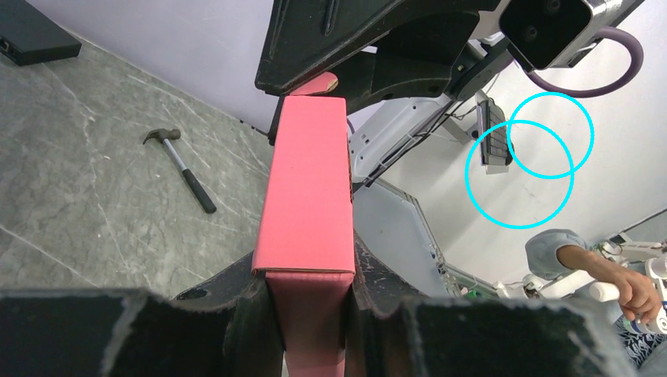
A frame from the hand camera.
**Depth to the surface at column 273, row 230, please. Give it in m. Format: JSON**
{"value_m": 0.09}

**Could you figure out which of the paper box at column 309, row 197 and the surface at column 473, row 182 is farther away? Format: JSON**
{"value": "surface at column 473, row 182"}

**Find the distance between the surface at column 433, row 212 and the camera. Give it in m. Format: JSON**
{"value_m": 1.52}

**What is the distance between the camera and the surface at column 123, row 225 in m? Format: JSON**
{"value_m": 0.41}

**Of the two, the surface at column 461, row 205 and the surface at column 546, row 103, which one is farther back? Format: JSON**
{"value": "surface at column 461, row 205"}

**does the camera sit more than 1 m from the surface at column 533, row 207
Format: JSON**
{"value": true}

